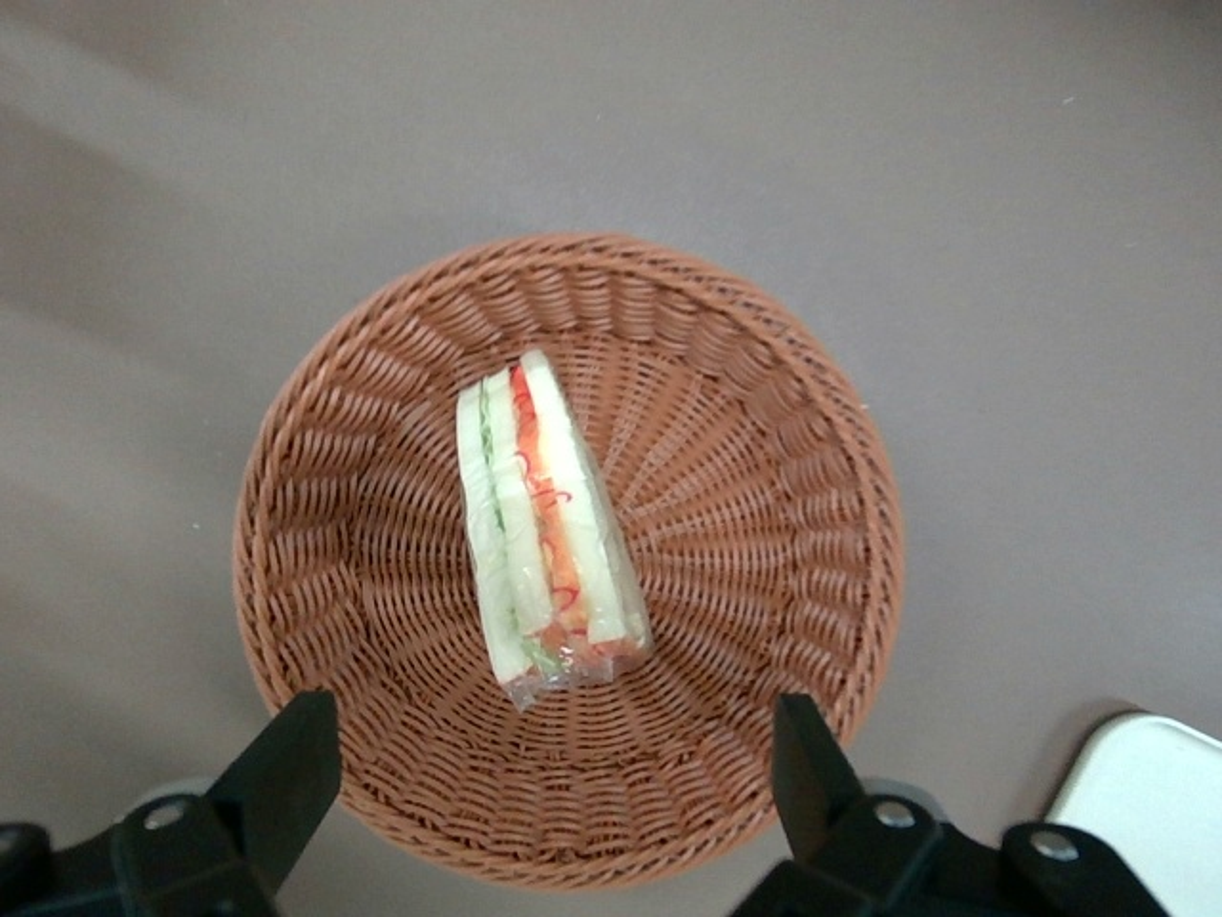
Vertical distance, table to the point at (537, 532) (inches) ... 4.2
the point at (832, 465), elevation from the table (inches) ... 1.8
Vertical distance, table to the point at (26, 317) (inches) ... 0.0
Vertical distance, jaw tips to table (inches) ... 8.5
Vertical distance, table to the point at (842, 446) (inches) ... 2.1
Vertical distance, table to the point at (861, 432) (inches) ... 2.2
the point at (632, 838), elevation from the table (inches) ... 1.8
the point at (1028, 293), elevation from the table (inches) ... 0.0
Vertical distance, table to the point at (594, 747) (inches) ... 0.6
